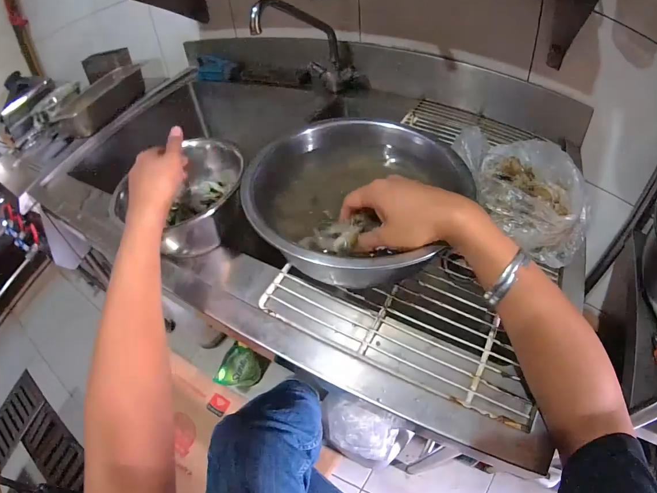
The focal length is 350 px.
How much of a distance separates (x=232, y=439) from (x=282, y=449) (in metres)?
0.07

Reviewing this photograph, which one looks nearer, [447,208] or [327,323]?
[447,208]

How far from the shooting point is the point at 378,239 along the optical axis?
376mm

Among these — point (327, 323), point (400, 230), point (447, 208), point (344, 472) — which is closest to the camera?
point (447, 208)

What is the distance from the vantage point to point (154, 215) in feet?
1.13

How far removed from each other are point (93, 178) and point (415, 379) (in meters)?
0.78

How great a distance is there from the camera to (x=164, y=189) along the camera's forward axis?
0.36 metres

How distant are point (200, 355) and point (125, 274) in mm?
1064

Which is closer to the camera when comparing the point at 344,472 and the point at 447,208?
the point at 447,208

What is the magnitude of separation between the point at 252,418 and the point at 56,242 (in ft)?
2.58

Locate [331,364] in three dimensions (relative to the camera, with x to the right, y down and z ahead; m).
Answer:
(0.004, 0.127, 0.368)

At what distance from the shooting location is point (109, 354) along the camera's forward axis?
264 mm

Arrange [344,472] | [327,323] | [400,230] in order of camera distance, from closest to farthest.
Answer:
[400,230], [327,323], [344,472]

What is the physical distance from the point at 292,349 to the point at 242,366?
76.4 centimetres

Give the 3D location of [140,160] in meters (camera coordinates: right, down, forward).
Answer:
(-0.230, -0.112, 0.385)

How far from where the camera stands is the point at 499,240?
31.3 cm

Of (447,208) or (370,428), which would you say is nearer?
(447,208)

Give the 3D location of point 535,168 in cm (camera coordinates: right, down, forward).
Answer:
(30.1, -11.9, 44.4)

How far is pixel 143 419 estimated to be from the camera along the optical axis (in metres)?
0.24

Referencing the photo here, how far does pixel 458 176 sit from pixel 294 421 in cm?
44.3

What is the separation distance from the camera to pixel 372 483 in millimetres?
910

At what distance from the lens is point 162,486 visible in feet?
0.73

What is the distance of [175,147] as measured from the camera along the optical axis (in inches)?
15.37
